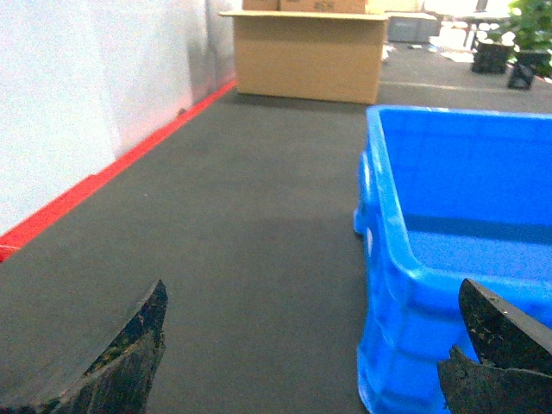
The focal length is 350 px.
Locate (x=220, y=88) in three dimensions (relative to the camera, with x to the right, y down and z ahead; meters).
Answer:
(-0.216, -0.444, 1.216)

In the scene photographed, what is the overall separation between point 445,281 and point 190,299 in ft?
0.942

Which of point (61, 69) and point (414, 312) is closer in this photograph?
point (414, 312)

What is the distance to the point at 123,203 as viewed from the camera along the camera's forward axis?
577 mm

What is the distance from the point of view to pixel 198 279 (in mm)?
424

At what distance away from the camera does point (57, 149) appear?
58.5 centimetres

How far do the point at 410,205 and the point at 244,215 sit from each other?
0.821 feet

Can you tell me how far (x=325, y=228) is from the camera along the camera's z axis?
0.514 metres

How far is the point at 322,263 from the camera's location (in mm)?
447

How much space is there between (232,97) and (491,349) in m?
1.148

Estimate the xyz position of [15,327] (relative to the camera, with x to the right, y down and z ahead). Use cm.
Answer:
(-27.7, 11.6, 36.5)

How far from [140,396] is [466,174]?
19.52 inches

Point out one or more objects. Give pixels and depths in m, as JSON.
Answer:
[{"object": "dark grey floor", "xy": [250, 223], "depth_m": 0.526}]

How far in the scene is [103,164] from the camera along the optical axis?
702mm

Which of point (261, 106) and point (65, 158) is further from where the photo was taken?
point (261, 106)

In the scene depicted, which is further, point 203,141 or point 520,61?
point 520,61

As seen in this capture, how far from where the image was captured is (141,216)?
540mm

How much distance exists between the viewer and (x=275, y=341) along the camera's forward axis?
34.8 cm
